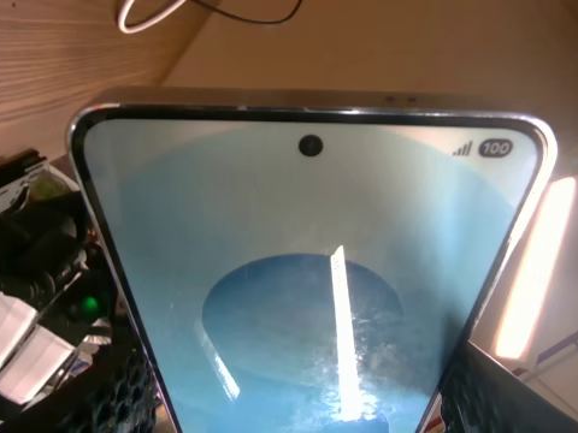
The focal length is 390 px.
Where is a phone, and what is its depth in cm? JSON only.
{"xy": [312, 214], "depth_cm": 6.6}
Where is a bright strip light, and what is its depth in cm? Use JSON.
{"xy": [542, 250], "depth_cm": 251.5}
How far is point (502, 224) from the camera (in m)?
0.067
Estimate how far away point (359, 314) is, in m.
0.079
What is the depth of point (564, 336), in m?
2.867
